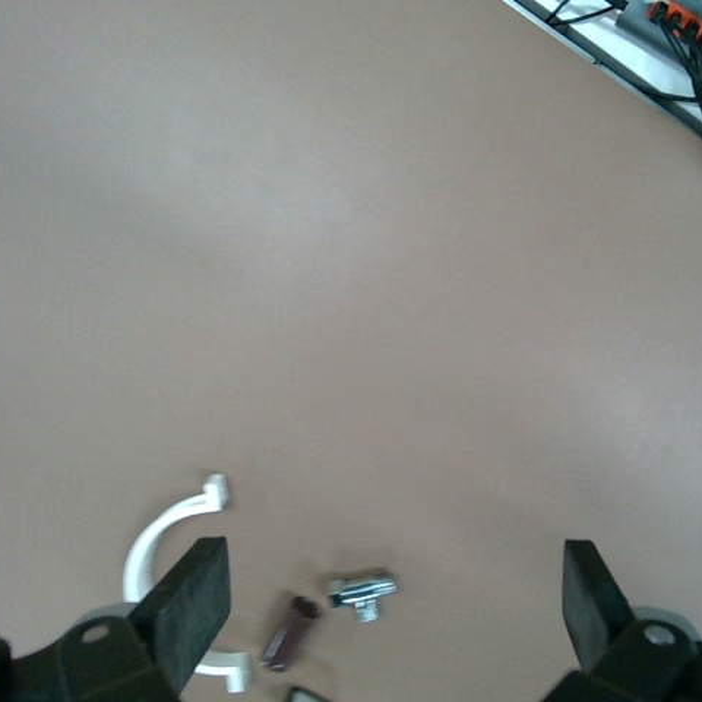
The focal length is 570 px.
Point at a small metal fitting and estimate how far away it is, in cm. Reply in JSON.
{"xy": [363, 591], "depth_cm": 51.2}
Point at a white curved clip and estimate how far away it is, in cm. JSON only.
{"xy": [233, 666], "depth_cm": 51.7}
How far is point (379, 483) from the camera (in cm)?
52.2
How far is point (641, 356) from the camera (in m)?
0.516
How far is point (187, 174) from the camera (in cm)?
49.3
